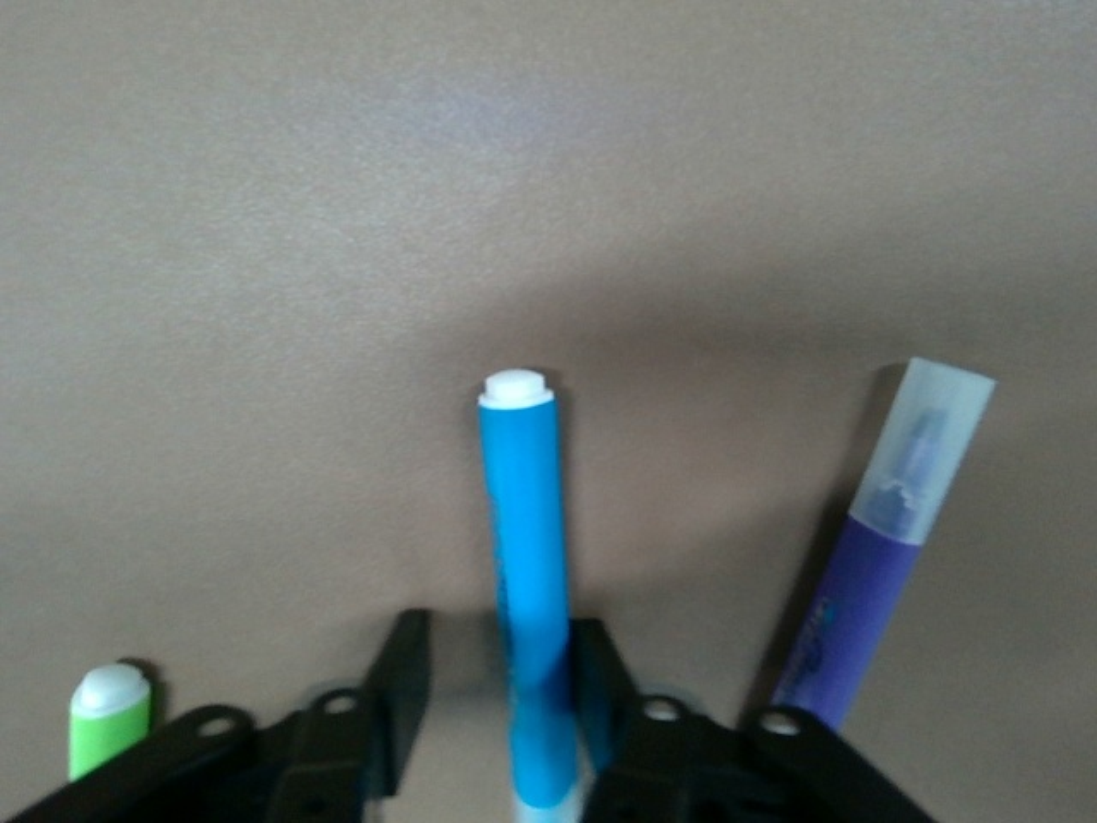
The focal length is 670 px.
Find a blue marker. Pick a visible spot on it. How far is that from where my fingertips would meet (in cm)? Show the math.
Where the fingertips would meet: pixel (509, 655), depth ≈ 16.4 cm
Blue marker: pixel (527, 547), depth ≈ 13.8 cm
Ahead = object depth − fingertip depth = 13.8 − 16.4 = -2.6 cm
Right of the fingertips ≈ 0.5 cm
Down from the fingertips ≈ -3.2 cm
Total distance = √(ahead² + right² + down²) = √((-2.6)² + 0.5² + (-3.2)²) = 4.2 cm
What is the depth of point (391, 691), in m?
0.125
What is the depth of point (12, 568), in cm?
16.1
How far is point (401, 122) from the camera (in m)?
0.134
